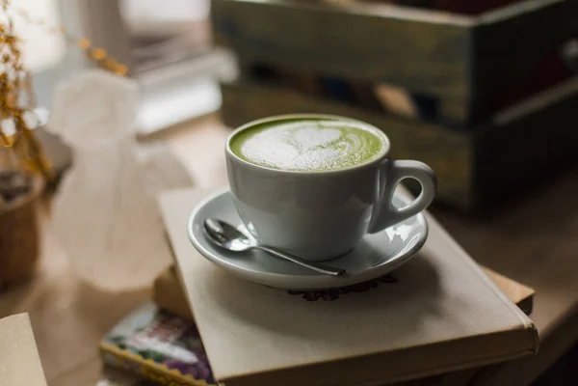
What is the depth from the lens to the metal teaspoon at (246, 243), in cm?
55.1
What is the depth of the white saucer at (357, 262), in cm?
53.6
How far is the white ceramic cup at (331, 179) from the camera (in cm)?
51.1
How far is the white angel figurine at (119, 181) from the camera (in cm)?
70.7
